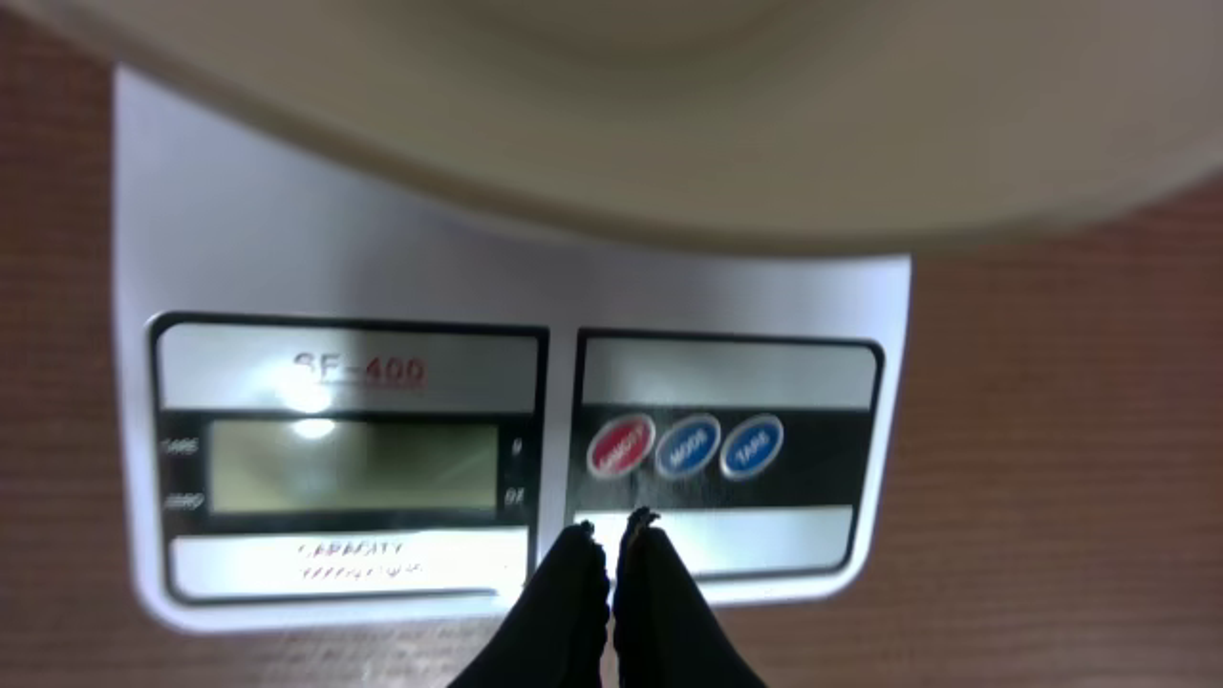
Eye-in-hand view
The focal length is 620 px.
depth reading for the scale: 0.115 m
longest side of the blank grey display: 0.050 m
the blank grey display width estimate: 0.017 m
the blank grey display camera range: 0.116 m
